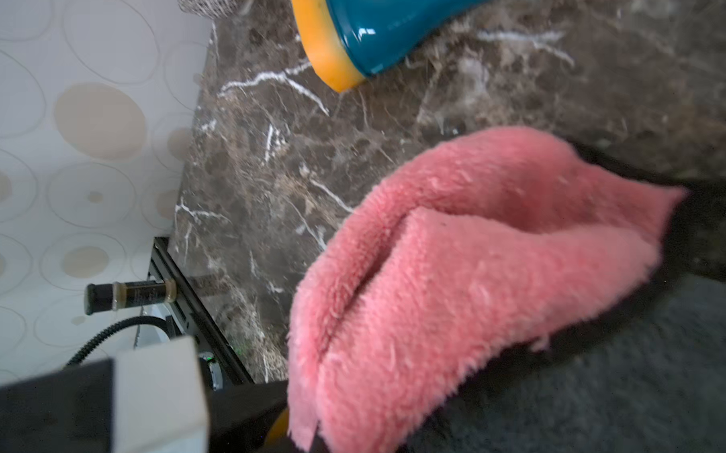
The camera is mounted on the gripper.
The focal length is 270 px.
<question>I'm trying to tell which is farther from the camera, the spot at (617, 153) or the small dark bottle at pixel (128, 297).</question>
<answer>small dark bottle at pixel (128, 297)</answer>
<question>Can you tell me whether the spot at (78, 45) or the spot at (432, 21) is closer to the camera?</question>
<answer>spot at (432, 21)</answer>
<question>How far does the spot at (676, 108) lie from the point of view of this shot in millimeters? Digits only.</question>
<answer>125</answer>
